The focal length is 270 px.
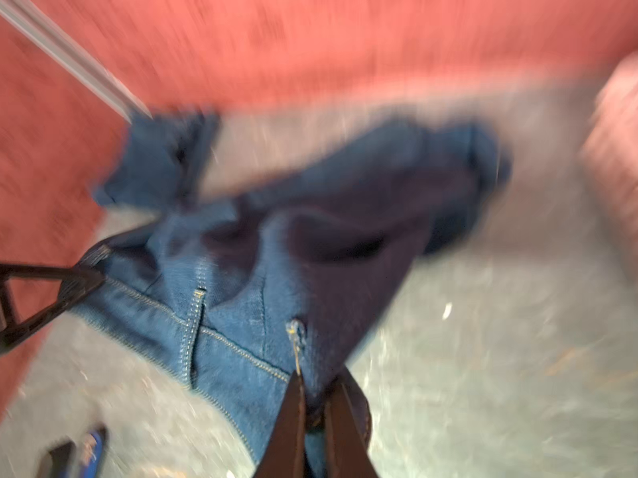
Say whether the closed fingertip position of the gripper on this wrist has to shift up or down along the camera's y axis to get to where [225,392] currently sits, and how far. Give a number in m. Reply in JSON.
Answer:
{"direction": "down", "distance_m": 0.051}

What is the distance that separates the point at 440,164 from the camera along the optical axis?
30.1 cm

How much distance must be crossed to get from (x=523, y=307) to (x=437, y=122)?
9.11 inches

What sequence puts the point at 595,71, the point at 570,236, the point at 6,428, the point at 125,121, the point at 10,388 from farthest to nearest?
the point at 125,121, the point at 10,388, the point at 6,428, the point at 595,71, the point at 570,236

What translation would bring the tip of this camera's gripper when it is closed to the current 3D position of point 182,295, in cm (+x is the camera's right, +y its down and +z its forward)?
(-10.8, -0.4, 12.3)

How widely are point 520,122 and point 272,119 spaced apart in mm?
365

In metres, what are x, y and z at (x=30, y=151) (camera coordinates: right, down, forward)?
(-0.549, -0.155, 0.486)

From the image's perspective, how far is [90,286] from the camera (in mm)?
242

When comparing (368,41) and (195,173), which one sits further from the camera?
(195,173)

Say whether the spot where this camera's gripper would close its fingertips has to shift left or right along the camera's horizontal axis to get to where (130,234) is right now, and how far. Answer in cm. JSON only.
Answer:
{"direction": "left", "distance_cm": 19.2}

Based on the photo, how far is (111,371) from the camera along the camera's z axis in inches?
15.86

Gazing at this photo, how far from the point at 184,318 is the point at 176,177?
33.7cm

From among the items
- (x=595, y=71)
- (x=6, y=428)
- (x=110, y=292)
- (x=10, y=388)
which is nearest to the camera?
(x=110, y=292)

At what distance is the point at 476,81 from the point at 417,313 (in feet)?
0.987

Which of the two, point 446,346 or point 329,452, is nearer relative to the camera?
point 329,452

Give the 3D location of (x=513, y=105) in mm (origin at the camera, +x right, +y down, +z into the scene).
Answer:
(237, -153, 335)

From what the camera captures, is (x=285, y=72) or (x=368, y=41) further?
(x=285, y=72)

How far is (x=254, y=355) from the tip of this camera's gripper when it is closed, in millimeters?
92

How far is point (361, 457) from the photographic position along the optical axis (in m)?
0.061

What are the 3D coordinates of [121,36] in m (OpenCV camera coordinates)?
(-0.352, -0.339, 0.456)

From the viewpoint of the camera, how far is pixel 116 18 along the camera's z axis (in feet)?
1.401

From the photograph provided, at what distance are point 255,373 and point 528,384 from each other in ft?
0.772

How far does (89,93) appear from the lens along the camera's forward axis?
55.9 centimetres

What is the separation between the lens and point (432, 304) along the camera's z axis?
0.948 ft

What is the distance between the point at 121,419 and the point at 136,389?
3.8 centimetres

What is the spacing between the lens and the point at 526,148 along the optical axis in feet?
1.024

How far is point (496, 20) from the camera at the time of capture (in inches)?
12.32
